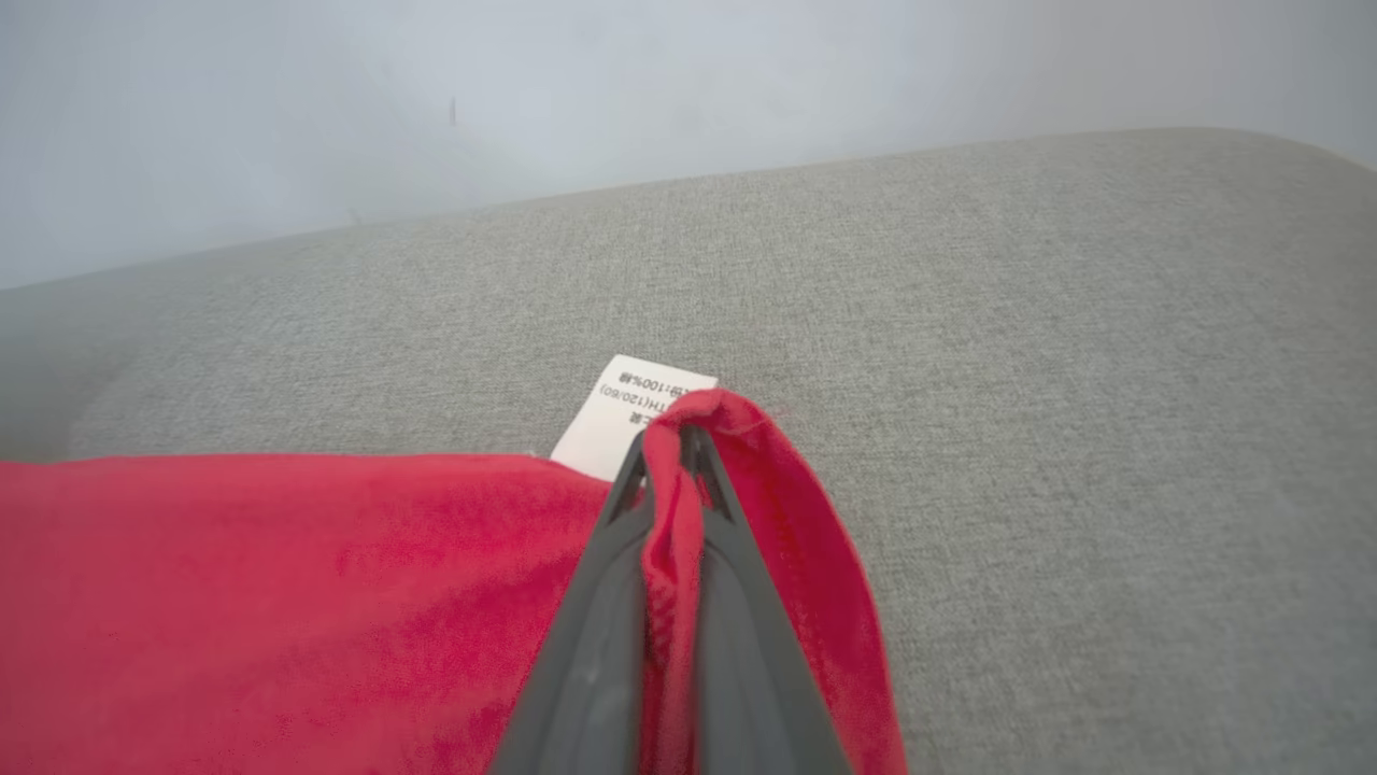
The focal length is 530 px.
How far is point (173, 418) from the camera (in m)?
0.180
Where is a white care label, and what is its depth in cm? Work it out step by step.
Pixel: (638, 389)
Edges: (564, 463), (668, 367)
Size in pixels = sqrt((668 - 564)**2 + (463 - 367)**2) = 142 px
Real size ~ 4.3 cm
Distance = focal length * real size / size in pixels = 530 * 4.3 / 142 = 16.0 cm
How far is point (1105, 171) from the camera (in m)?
0.212
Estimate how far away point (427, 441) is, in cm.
15.5
